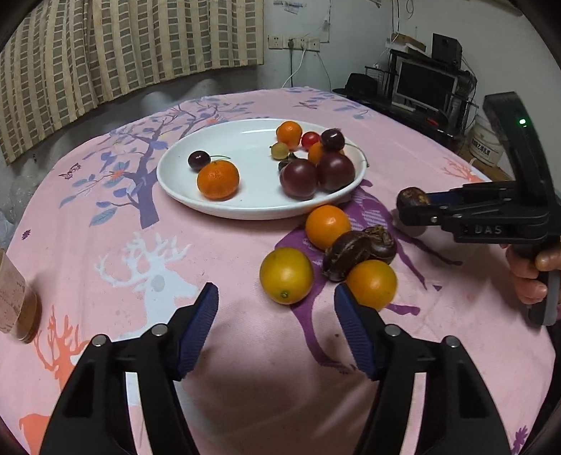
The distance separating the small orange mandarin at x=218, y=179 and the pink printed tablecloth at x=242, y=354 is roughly 15.7 cm.
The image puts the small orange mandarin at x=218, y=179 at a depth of 20.6 cm.
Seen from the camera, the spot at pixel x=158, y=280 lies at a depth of 16.1 cm.
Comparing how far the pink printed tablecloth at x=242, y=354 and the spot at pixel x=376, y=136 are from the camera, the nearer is the pink printed tablecloth at x=242, y=354.
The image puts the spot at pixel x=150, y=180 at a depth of 26.3 cm.
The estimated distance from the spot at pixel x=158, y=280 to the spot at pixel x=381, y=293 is 17.0 cm.
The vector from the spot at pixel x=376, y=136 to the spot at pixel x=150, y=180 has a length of 40.0 cm.
